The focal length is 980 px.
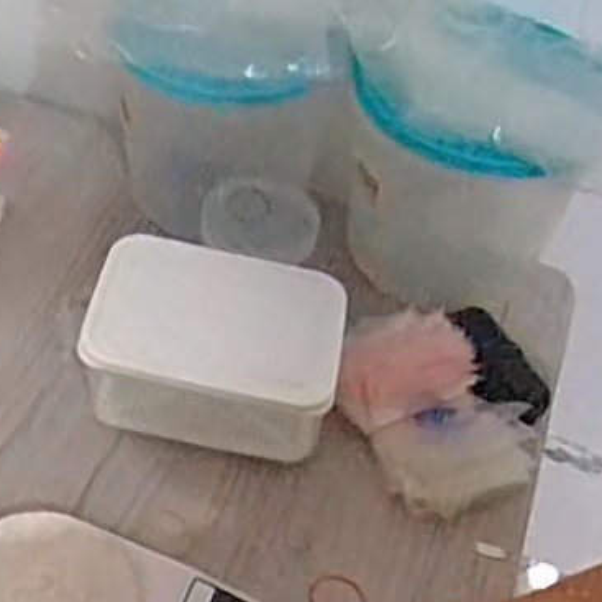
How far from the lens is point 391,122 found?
2.396ft

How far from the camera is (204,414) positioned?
2.515ft

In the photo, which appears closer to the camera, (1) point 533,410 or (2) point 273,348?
(2) point 273,348

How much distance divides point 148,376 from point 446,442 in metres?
0.23

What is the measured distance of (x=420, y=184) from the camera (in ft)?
2.88

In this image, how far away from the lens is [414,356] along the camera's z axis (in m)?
0.82

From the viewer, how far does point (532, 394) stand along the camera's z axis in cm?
83.4

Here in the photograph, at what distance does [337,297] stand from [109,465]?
0.22 metres

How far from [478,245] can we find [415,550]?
310 millimetres

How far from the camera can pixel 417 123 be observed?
0.73 metres

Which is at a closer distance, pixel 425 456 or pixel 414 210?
pixel 425 456

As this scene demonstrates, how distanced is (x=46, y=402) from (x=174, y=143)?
25.1cm

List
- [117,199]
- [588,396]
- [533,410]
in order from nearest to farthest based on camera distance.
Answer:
[533,410] → [117,199] → [588,396]

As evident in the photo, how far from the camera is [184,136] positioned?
33.17 inches

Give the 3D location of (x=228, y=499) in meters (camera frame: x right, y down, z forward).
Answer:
(-0.056, 0.149, 0.759)

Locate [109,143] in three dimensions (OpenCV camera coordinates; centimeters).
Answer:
(-18.3, -15.1, 92.0)

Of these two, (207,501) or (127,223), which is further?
(127,223)

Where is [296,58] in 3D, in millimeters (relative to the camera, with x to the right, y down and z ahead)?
(-3, -198, 791)

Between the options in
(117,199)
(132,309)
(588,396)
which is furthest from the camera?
(588,396)

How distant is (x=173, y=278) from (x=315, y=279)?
0.370 ft

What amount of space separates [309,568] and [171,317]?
205mm

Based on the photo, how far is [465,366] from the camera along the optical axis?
823mm

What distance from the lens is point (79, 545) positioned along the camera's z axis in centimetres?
68.2
